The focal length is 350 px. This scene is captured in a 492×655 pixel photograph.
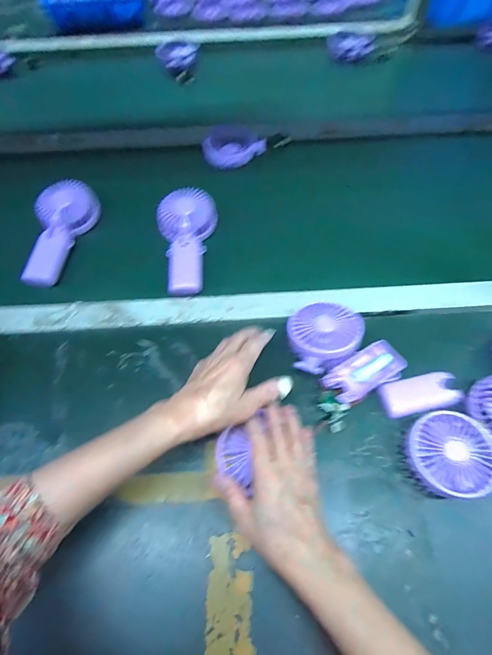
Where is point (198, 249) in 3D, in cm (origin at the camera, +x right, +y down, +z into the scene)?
(-7.4, -12.2, 55.3)

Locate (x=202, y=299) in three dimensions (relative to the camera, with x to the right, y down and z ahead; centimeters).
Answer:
(-6.4, -4.0, 51.9)

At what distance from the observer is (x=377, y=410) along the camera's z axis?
1.432 ft

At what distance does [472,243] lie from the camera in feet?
2.381

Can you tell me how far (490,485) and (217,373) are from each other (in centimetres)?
30.0

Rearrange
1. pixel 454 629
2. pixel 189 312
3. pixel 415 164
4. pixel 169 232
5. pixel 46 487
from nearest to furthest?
1. pixel 46 487
2. pixel 454 629
3. pixel 189 312
4. pixel 169 232
5. pixel 415 164

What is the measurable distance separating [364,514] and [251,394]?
0.621ft

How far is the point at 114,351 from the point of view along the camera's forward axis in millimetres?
485

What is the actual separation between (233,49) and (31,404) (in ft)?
3.128

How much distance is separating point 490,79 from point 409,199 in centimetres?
62.3

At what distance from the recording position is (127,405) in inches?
18.03

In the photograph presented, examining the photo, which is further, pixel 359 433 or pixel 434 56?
pixel 434 56

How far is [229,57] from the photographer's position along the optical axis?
89.2 centimetres

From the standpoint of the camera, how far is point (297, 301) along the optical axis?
51.1 cm

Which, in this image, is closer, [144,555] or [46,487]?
[46,487]

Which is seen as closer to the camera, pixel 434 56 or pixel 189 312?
pixel 189 312

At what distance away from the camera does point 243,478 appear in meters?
0.365

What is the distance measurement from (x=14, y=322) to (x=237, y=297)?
32.5cm

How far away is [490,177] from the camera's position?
0.711 metres

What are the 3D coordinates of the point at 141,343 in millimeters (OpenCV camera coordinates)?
(-146, 22, 494)

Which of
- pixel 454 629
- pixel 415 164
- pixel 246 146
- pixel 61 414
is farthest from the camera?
pixel 415 164

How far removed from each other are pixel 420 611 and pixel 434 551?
57 mm

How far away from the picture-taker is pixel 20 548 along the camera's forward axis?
0.927 feet
